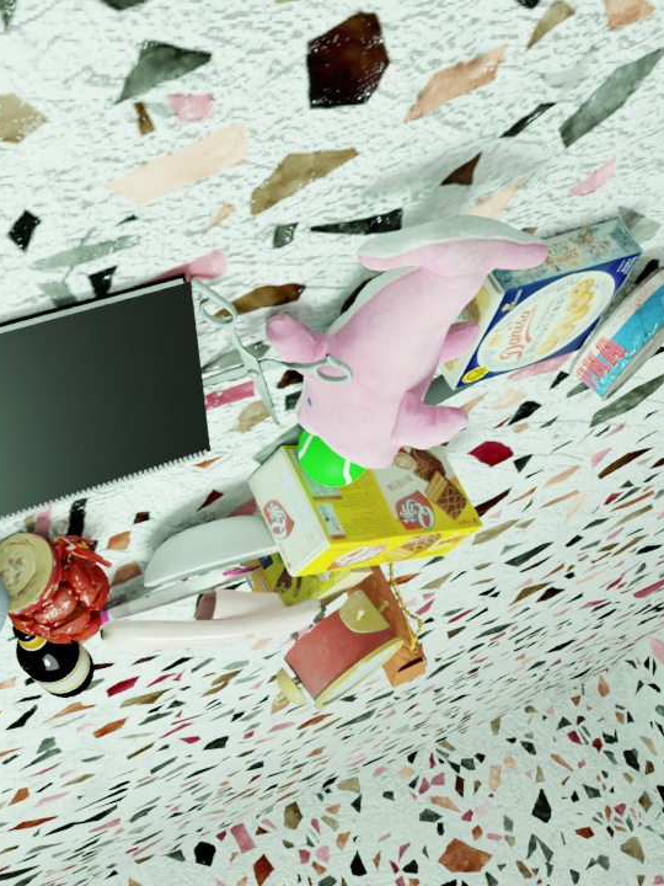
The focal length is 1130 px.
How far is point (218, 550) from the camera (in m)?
1.063
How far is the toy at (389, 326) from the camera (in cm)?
83.8
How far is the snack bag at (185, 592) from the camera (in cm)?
115.5
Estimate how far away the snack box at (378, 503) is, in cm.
110.4
